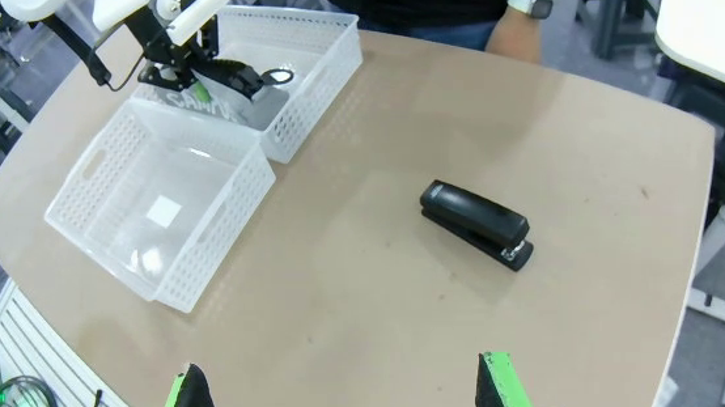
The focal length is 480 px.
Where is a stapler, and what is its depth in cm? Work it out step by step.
Pixel: (478, 225)
Edge pixels: (427, 187), (532, 252)
Apparent size = sqrt((532 - 427)^2 + (252 - 187)^2) = 123 px
Real size: about 11.9 cm
Depth = focal length * real size / apparent size = 480 * 11.9 / 123 = 46.4 cm
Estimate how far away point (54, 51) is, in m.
2.663
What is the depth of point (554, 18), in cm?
183.9
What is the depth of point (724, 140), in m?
1.120
